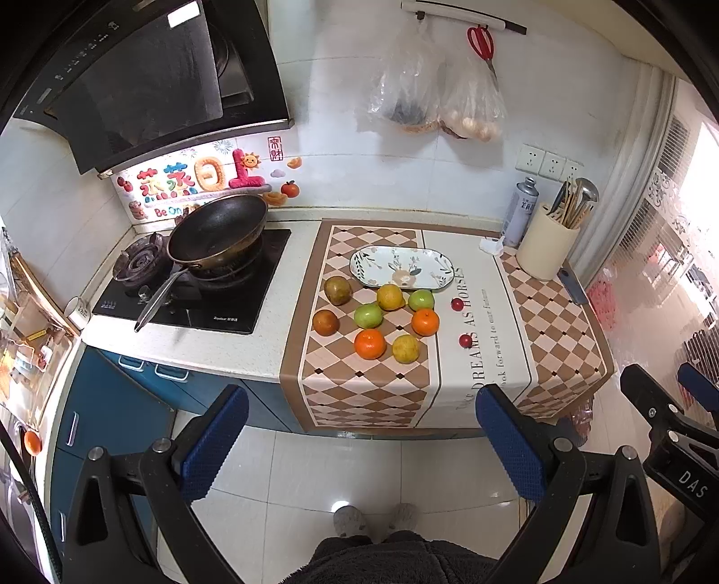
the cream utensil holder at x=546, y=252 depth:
65.9 centimeters.
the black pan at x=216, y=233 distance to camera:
74.4 centimeters.
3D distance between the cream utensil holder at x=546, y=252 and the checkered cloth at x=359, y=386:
63.9 centimeters.
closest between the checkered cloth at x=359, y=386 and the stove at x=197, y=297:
The checkered cloth.
